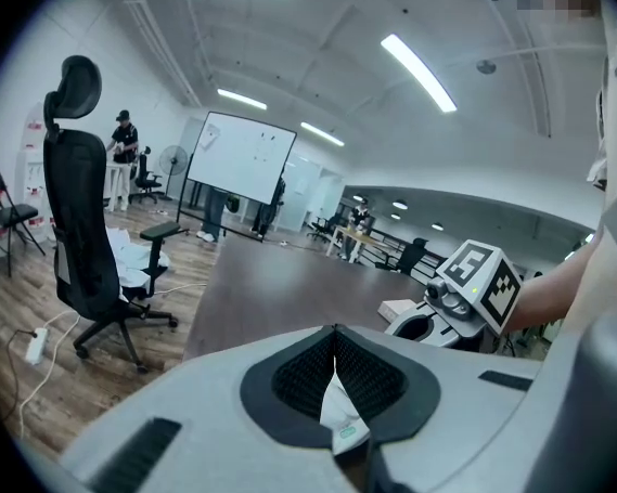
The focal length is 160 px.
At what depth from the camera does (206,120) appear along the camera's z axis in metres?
1.59

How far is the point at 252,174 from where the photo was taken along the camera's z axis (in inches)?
70.72

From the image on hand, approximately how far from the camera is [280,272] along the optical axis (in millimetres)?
518

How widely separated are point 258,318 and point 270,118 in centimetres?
540.1

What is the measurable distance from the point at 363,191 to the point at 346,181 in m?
0.77

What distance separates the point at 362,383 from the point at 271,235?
400.4 cm

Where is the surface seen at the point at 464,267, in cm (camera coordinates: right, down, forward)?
(16.8, 2.3, 13.1)

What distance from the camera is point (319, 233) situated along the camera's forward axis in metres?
5.31

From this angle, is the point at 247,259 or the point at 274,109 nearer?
the point at 247,259

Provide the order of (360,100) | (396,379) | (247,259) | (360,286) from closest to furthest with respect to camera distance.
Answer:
(396,379)
(247,259)
(360,286)
(360,100)

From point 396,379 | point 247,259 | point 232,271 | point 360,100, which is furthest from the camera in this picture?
point 360,100

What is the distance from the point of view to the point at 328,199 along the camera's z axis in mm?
5457

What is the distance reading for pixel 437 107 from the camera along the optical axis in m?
1.95

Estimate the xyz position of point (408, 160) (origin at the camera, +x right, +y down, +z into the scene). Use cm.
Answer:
(228.1, -203.1, 313.3)

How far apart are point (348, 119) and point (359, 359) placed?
5.34 meters

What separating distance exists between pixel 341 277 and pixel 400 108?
4071 millimetres

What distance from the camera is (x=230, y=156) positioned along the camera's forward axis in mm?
1732

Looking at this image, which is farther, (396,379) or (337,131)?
(337,131)

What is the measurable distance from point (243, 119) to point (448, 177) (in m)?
3.40

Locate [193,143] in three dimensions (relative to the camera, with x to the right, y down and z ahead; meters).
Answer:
(-3.102, -2.675, 3.522)

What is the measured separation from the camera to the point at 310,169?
4922 millimetres

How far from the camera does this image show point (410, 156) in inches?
120.52

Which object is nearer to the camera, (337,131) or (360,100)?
(360,100)
